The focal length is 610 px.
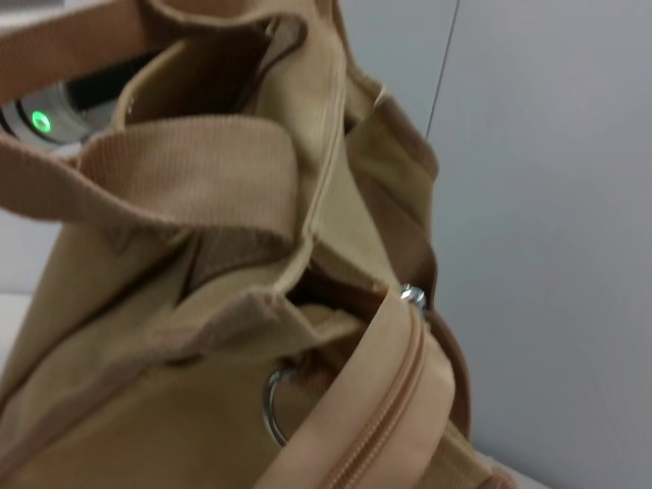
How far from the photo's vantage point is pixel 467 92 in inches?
29.58

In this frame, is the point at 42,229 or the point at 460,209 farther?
the point at 42,229

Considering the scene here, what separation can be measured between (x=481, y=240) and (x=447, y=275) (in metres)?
0.07

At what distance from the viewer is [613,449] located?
0.70 metres

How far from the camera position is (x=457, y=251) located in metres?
0.76

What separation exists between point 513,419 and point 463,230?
0.24 m

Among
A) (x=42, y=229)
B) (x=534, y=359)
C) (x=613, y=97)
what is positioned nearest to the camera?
(x=613, y=97)

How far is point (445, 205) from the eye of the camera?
75.6 centimetres

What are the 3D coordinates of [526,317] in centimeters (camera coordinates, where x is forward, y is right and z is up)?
(73.0, 22.7, -8.4)

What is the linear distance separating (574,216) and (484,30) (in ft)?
0.82

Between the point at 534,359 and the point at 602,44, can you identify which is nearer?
the point at 602,44

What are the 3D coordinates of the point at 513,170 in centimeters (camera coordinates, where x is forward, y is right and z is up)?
(70.1, 20.5, 8.5)

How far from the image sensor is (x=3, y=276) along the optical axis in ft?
2.85

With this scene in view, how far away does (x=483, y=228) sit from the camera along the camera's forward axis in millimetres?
734

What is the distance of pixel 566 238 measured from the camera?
2.235 ft

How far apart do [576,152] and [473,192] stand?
123 millimetres

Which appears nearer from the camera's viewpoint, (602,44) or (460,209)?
(602,44)

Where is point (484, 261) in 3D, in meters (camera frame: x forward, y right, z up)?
(0.743, 0.182, -0.019)

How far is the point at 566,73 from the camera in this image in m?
0.66

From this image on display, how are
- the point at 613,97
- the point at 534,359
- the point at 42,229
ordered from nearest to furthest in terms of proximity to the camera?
the point at 613,97
the point at 534,359
the point at 42,229

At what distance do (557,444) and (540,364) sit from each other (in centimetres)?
10.1

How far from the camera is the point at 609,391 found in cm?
69.6

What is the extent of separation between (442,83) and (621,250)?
0.29 m
